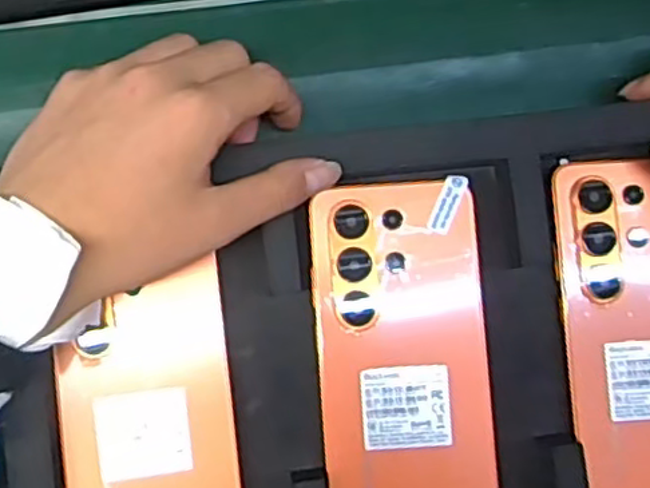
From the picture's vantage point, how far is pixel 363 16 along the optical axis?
403 millimetres

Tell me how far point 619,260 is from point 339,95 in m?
0.15

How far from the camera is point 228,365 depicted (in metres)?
0.37

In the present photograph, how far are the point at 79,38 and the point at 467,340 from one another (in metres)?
0.23

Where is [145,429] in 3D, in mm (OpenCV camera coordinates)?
(-81, 83, 363)

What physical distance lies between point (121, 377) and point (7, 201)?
10.1cm

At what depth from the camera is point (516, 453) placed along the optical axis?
391mm

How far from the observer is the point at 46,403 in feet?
1.15

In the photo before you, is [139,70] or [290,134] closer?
[139,70]

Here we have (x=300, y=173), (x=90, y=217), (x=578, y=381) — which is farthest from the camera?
(x=578, y=381)

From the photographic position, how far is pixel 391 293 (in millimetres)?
378

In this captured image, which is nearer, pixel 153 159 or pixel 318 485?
pixel 153 159

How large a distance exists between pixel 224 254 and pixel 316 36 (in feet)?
0.39

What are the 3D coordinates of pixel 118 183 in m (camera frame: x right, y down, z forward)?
(-0.079, -0.023, 0.306)

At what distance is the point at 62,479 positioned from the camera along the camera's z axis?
1.180 ft

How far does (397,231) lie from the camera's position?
381 millimetres

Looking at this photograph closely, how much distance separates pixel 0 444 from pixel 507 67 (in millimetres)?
296

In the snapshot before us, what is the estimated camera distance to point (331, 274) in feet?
1.23

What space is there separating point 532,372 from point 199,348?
15.7 centimetres

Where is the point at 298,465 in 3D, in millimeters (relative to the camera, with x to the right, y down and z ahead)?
(-12, 101, 371)

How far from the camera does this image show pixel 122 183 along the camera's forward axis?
1.006 ft

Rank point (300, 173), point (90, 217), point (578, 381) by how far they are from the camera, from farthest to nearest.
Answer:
point (578, 381)
point (300, 173)
point (90, 217)
